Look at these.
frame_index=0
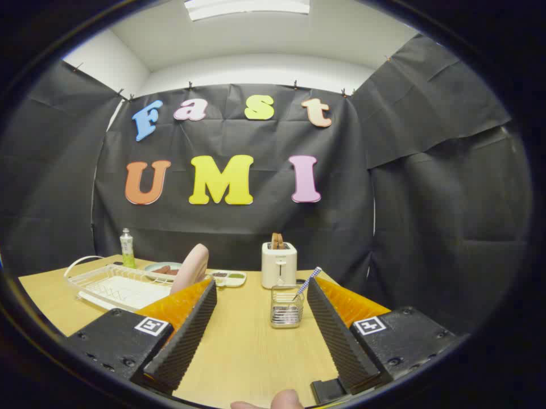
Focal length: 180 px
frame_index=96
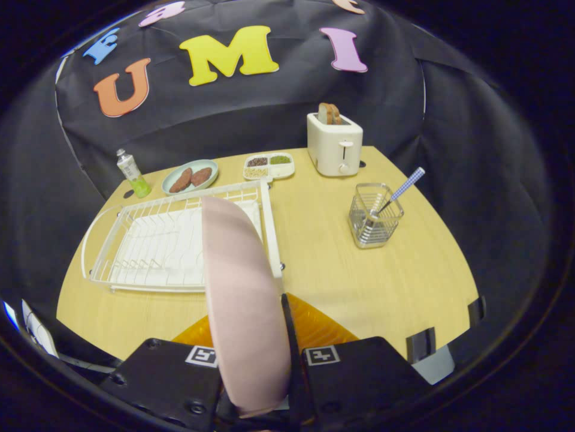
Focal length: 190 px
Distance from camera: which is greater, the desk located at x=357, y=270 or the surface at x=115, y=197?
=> surface at x=115, y=197
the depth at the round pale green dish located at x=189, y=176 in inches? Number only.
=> 23.1
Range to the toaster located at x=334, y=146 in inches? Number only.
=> 18.3
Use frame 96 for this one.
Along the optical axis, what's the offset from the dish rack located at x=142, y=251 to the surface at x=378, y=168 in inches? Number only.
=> 10.7
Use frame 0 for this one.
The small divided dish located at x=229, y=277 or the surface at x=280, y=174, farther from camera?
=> surface at x=280, y=174
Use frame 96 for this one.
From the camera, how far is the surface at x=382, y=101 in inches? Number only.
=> 25.2
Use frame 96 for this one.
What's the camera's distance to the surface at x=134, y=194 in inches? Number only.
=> 22.2
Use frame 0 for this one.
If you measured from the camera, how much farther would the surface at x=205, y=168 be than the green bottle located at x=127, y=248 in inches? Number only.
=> 14.7
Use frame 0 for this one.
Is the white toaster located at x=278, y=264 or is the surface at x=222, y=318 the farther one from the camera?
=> white toaster located at x=278, y=264
